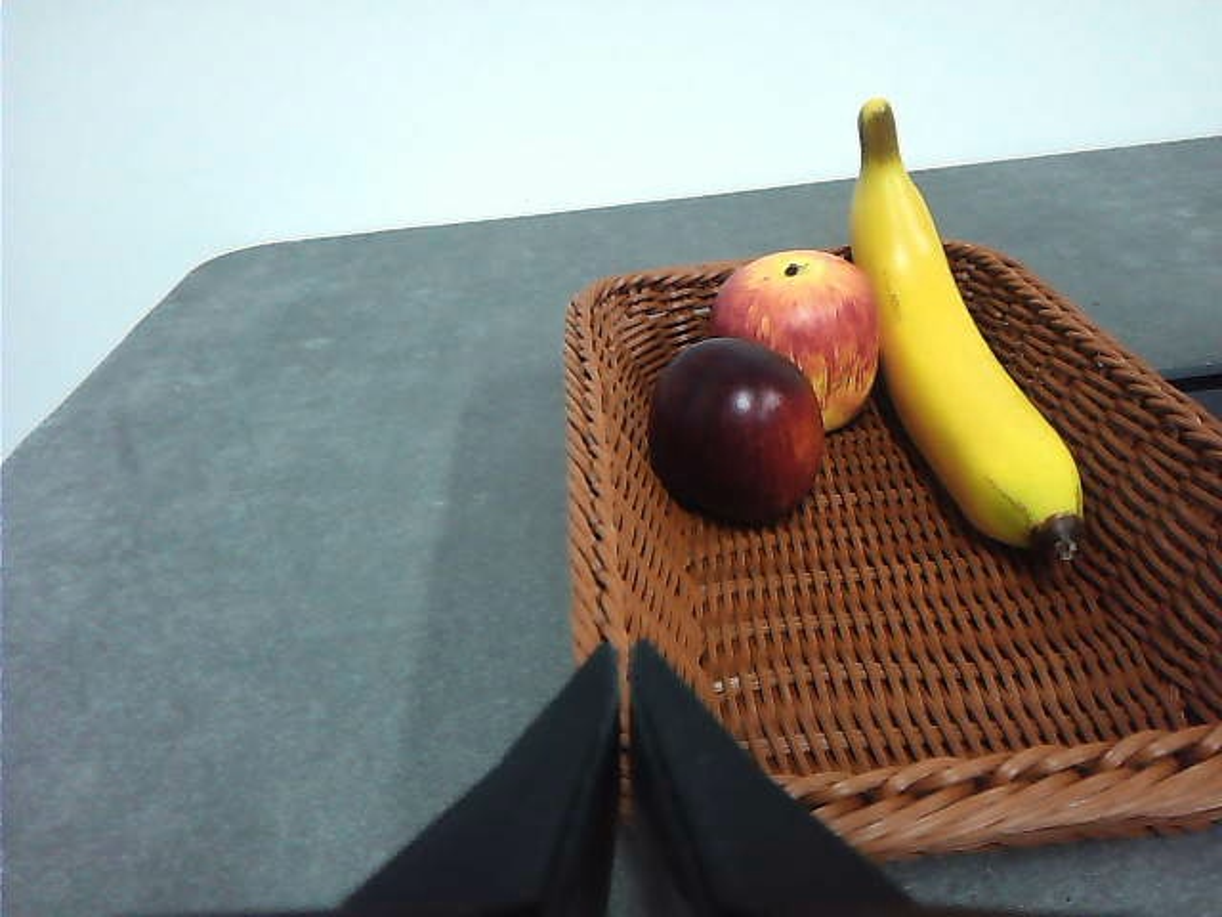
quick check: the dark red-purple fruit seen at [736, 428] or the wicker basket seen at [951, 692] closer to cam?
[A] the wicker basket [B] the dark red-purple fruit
A
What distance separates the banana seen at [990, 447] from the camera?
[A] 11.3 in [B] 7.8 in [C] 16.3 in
A
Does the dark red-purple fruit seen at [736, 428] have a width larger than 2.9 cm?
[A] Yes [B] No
A
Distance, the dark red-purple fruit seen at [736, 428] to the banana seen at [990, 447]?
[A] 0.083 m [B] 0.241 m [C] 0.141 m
A
